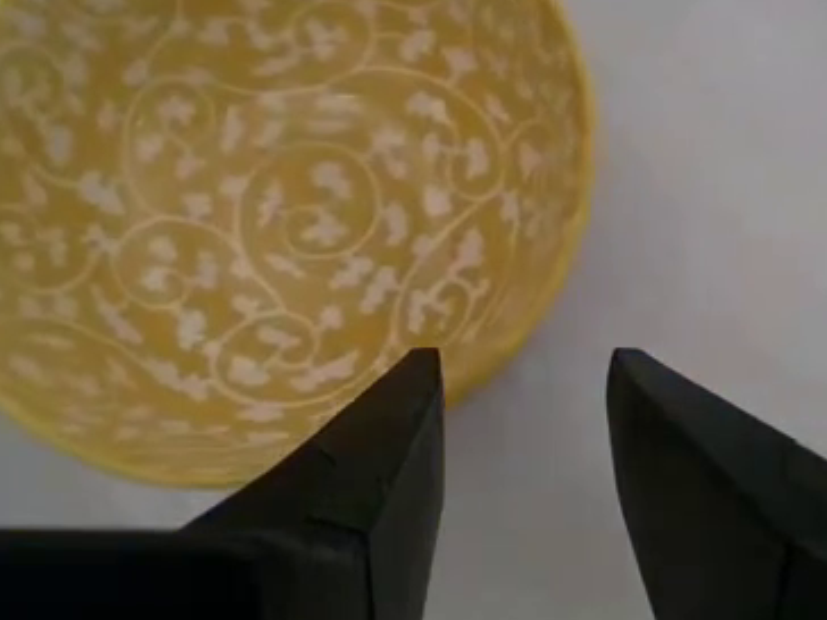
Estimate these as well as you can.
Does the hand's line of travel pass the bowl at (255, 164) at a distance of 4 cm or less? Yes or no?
No
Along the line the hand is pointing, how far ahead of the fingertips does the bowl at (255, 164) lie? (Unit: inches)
2.9 in
